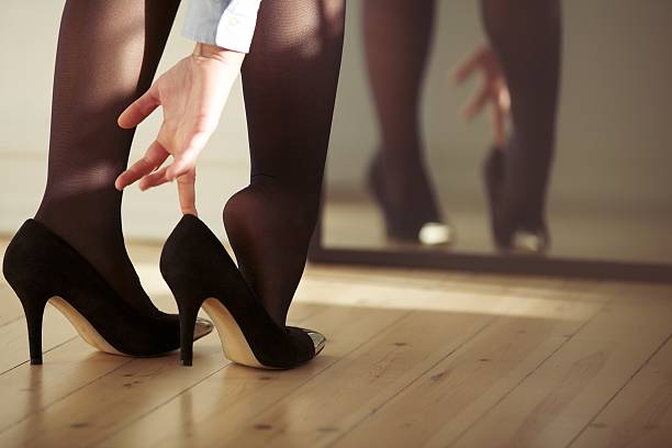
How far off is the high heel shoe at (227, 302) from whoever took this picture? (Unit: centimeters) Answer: I'd say 188.2 cm.
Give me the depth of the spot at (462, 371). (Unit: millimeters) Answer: The depth is 1995 mm.
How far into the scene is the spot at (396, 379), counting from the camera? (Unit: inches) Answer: Somewhere near 77.0 in.
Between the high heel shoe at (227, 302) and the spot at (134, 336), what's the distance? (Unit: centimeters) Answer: That's roughly 17.0 cm.
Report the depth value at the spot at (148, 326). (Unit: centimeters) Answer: 201.2 cm from the camera.
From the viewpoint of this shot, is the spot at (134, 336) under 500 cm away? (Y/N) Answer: Y
